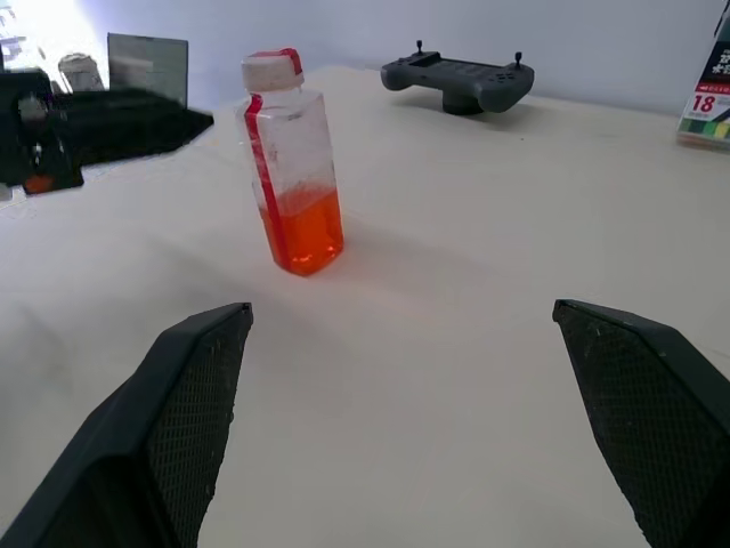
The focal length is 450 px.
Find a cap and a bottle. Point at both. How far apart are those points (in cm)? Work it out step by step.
Cap: pixel (269, 71), depth ≈ 28.4 cm
Bottle: pixel (282, 120), depth ≈ 29.4 cm
Gap in the image plane ≈ 2.9 cm
Depth gap = 29.4 − 28.4 = 1.0 cm
Total distance = √(gap in the image plane² + depth gap²) = √(2.9² + 1.0²) = 3.1 cm
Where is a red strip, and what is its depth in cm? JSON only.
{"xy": [252, 122], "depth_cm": 29.3}
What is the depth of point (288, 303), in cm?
34.0
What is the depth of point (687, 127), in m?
0.474
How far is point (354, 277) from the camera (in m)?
0.356
